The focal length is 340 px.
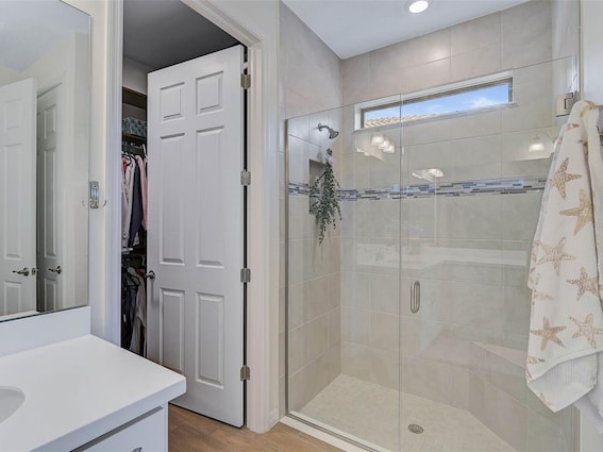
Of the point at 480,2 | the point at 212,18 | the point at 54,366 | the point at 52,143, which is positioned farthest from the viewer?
the point at 480,2

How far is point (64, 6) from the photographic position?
3.88 feet

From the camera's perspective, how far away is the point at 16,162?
1.11 meters

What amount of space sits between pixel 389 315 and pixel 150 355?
1713 mm

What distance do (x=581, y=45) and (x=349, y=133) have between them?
134 centimetres

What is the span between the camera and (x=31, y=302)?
1129 millimetres

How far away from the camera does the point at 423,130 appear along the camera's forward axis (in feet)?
7.51

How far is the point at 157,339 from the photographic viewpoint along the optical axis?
7.44ft

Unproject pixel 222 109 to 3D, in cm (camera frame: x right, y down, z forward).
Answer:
(-47, -70, 202)

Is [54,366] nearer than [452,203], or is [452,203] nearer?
[54,366]

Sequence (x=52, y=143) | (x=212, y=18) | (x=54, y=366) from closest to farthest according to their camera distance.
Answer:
(x=54, y=366)
(x=52, y=143)
(x=212, y=18)

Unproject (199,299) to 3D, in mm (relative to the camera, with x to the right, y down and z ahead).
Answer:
(-643, 462, 2106)

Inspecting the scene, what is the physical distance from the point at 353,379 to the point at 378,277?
0.79 meters

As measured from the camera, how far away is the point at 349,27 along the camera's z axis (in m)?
2.45

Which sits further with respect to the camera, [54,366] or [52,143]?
[52,143]

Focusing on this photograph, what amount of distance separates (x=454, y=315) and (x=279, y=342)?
1158 mm

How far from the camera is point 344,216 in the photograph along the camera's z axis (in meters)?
2.57

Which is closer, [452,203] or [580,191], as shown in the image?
[580,191]

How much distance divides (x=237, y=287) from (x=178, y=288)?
46 cm

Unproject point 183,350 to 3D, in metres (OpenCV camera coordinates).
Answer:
(-0.77, 0.81, 2.17)

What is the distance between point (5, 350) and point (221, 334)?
1135mm

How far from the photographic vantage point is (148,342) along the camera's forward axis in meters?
2.33

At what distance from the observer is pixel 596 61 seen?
122 centimetres
